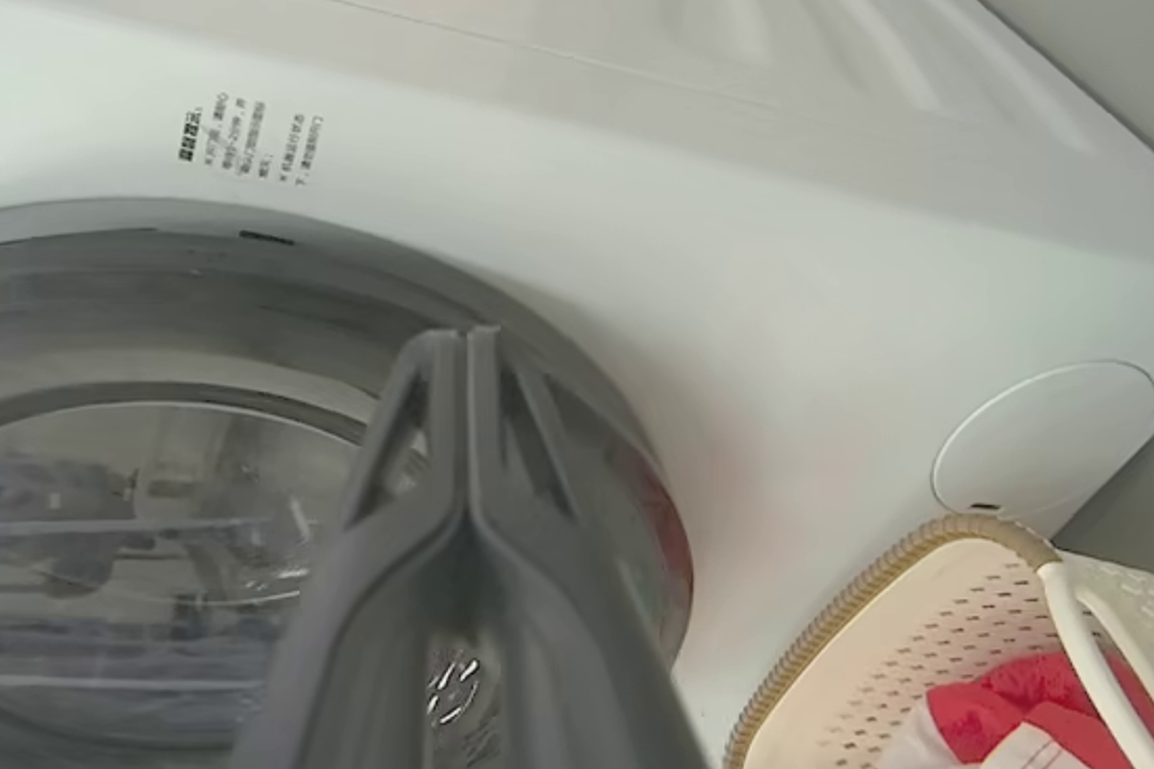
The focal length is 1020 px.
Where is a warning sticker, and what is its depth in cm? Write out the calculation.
Location: (252, 141)
Endpoints: (182, 121), (316, 155)
Span in pixels = √((316 - 182)² + (155 - 121)²) = 138 px
True span ≈ 5.0 cm
Distance from the camera = focal length · true span / span in pixels = 1020 · 5.0 / 138 = 37.0 cm
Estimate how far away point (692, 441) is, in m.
0.488
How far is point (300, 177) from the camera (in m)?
0.389
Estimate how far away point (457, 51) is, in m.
0.391
